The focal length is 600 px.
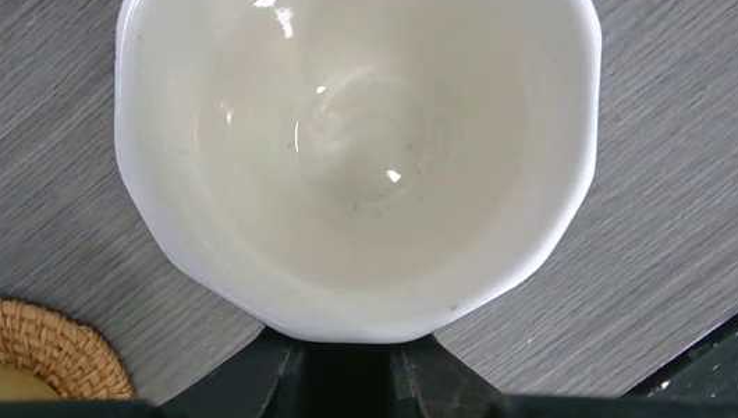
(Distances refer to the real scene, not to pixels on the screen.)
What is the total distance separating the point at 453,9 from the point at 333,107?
0.123 ft

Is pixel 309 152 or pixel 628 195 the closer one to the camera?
pixel 309 152

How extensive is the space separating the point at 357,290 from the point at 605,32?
0.535 feet

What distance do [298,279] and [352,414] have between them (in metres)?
0.028

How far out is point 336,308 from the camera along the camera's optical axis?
0.363 feet

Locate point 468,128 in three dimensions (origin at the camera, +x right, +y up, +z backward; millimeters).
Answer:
(22, 18, -137)

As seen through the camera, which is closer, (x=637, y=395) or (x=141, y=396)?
(x=141, y=396)

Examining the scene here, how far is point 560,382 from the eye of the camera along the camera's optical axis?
25.1cm

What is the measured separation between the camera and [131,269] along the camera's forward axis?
223 mm

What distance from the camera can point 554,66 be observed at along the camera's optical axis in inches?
4.67

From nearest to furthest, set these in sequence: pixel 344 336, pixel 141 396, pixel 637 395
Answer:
pixel 344 336 → pixel 141 396 → pixel 637 395

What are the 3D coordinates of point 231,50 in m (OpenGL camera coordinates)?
(-0.028, 0.032, -0.123)

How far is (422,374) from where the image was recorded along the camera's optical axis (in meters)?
0.092

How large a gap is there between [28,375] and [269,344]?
0.163 m

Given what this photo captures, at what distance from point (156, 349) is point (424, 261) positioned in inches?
5.85

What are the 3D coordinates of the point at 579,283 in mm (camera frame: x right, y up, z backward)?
(85, -30, -243)

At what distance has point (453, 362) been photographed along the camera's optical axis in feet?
0.320

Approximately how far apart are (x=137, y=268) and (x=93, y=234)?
0.020m

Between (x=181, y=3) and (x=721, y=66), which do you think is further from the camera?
(x=721, y=66)

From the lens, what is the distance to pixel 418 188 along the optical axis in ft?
0.470

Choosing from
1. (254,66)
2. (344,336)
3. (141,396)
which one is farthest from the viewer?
(141,396)

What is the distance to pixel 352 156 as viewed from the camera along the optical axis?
14.9 cm

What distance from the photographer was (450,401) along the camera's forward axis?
8.0 cm
